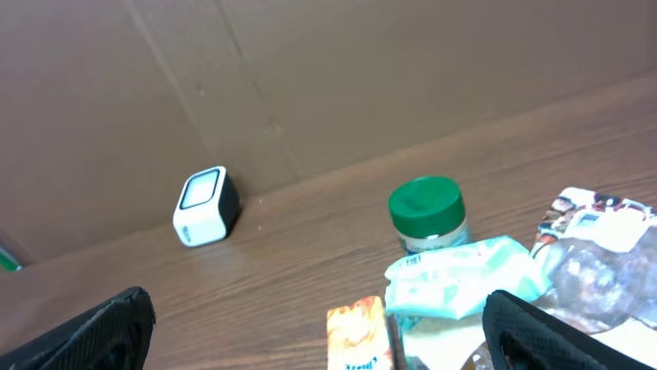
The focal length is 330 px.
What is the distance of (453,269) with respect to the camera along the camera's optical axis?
264mm

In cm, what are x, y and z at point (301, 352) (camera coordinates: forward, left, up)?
(31.1, 2.3, -15.7)

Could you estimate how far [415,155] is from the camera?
0.57m

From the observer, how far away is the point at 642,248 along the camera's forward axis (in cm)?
24.4

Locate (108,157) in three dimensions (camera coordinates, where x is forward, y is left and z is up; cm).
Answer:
(68.1, 44.7, 5.3)

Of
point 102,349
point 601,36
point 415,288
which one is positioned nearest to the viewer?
point 102,349

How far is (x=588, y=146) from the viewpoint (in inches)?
16.28

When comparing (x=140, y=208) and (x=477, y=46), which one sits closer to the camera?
(x=477, y=46)

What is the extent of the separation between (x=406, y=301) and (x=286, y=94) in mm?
435

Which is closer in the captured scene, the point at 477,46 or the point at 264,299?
the point at 264,299

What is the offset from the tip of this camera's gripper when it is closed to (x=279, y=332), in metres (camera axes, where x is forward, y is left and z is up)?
(0.245, 0.047, -0.118)

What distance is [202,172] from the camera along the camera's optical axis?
0.62 meters

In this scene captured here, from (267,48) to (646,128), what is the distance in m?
0.53

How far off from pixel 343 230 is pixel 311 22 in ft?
1.08

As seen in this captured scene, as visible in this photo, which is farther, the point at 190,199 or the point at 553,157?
the point at 190,199

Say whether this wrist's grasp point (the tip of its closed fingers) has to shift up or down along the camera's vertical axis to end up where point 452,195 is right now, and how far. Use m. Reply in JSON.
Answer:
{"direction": "up", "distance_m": 0.024}

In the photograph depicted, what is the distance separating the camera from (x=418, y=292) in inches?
9.80

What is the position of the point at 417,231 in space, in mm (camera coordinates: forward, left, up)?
(289, -79, -42)

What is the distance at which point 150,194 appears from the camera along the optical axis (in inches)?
28.27

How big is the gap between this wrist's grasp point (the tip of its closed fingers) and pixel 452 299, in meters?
0.18

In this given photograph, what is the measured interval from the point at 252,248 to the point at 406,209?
28.8cm

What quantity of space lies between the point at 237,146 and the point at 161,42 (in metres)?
0.21

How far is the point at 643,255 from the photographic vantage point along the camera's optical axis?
239 millimetres

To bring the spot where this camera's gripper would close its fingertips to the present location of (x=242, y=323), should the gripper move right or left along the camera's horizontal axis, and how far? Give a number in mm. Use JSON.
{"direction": "left", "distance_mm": 93}

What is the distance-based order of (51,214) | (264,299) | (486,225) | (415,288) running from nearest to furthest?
(415,288), (486,225), (264,299), (51,214)

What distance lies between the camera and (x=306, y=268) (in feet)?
1.36

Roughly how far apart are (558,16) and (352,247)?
1.511 feet
